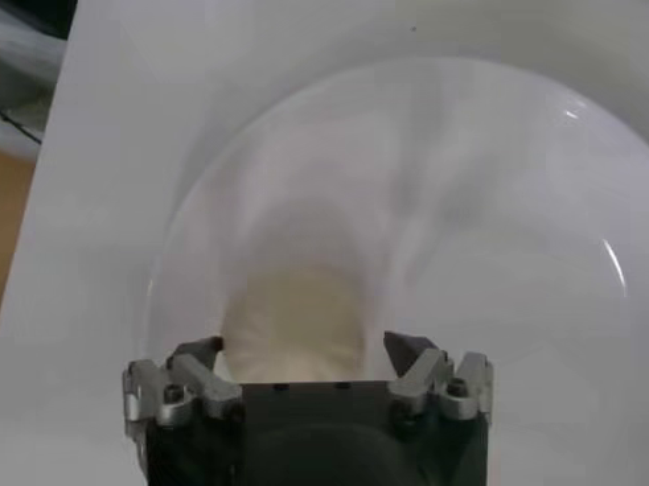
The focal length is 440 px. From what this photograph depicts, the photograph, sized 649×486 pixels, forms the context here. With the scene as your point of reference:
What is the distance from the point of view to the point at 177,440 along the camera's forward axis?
129 millimetres

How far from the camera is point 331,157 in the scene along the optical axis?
249 mm

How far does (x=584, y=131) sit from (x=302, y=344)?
0.201m

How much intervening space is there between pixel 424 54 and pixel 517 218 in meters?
0.112

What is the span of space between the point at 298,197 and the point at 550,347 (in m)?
0.174

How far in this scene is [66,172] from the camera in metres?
0.253

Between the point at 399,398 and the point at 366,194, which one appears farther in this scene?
the point at 366,194

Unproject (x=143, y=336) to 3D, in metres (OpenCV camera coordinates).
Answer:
(-0.101, 0.052, 0.235)

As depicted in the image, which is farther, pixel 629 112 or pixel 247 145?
pixel 629 112

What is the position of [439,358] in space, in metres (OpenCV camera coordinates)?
(0.047, 0.047, 0.181)

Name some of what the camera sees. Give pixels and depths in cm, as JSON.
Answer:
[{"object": "baozi", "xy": [292, 324], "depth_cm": 26.7}]

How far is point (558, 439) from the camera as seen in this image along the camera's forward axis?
0.871 ft

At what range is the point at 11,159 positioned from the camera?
3.199 feet

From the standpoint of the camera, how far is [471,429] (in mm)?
139

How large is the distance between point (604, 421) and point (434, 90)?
21.8 centimetres

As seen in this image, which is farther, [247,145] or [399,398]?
[247,145]

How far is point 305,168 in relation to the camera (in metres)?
0.247

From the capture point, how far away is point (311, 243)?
0.255 metres
